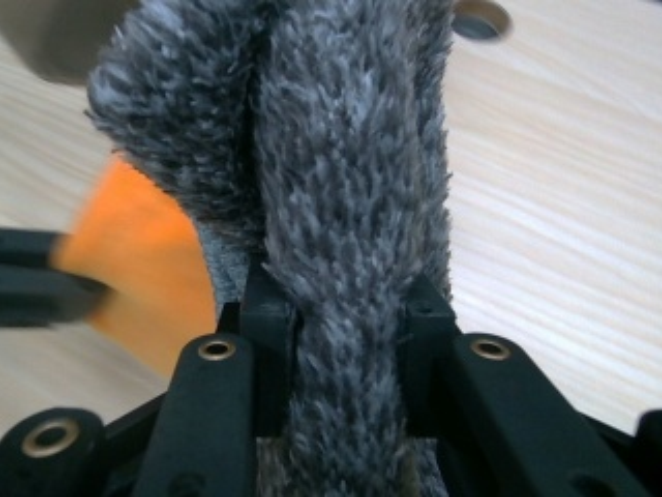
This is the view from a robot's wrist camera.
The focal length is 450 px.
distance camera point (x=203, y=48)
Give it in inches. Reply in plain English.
Point (x=203, y=48) appears at a camera distance of 2.6 inches.

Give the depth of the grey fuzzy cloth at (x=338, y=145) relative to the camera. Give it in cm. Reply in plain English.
The grey fuzzy cloth at (x=338, y=145) lies at roughly 7.1 centimetres from the camera.

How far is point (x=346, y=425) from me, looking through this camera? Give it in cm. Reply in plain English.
Point (x=346, y=425) sits 7.6 centimetres from the camera.

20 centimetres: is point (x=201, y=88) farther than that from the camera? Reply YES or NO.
NO

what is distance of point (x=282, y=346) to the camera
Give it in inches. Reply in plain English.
From where the picture was taken, point (x=282, y=346) is about 2.9 inches away.

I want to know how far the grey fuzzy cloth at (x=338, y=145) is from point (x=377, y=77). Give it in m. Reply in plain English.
The real-world distance between the grey fuzzy cloth at (x=338, y=145) and point (x=377, y=77) is approximately 0.012 metres.

